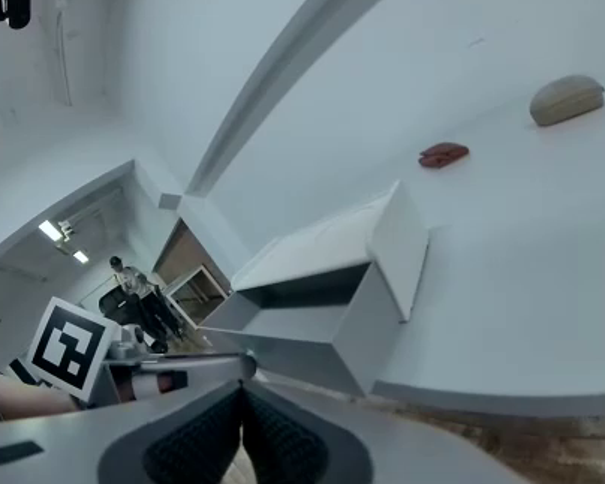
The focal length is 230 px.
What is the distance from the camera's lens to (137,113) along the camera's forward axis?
1554mm

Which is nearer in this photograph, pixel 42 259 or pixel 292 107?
pixel 292 107

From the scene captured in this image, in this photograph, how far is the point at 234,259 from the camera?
2.111 metres

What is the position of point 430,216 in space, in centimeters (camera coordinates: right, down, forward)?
(20.6, -4.2, 35.9)

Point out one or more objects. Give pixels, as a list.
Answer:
- box [340, 297]

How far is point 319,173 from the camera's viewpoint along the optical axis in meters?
1.319

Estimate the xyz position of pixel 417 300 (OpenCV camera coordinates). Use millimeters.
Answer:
(109, 52, 208)

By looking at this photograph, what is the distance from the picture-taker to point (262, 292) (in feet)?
1.199

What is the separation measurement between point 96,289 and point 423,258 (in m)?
6.240

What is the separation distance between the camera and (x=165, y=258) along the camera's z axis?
3.884 meters

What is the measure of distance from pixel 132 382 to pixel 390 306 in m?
0.209

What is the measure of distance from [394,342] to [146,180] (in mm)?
2397

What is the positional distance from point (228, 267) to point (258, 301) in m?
1.959

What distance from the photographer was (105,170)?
152.0 centimetres

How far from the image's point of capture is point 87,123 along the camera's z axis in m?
1.448

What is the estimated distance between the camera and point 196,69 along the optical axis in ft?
3.570

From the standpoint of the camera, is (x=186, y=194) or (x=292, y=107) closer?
(x=292, y=107)

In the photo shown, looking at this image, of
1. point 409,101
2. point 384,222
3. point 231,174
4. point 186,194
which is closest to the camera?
point 384,222
